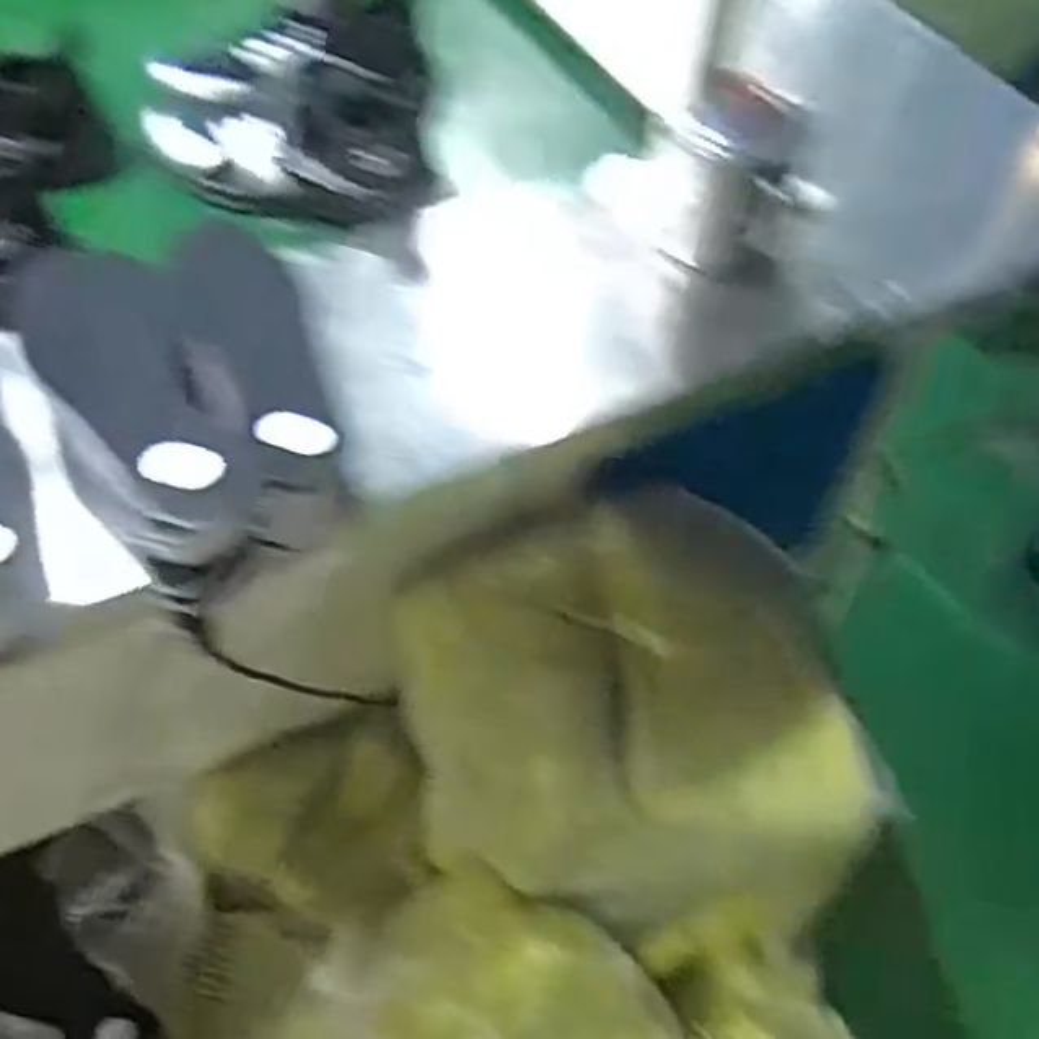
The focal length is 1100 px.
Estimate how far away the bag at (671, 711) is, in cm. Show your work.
Endpoints: (402, 711), (851, 711)
True size ≈ 37.5 cm
Size in pixels = 851 − 402 = 449 px
Depth = focal length × true size ÷ size in pixels = 1100 × 37.5 ÷ 449 = 91.9 cm
